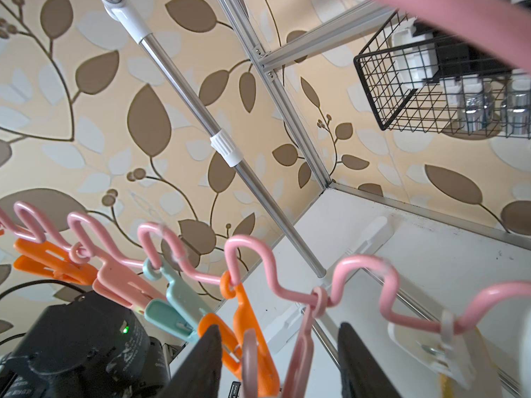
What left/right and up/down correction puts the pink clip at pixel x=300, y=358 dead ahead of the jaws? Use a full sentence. You point straight at the pink clip at pixel x=300, y=358 after moving 0.8 centimeters to the right and 0.1 centimeters down.
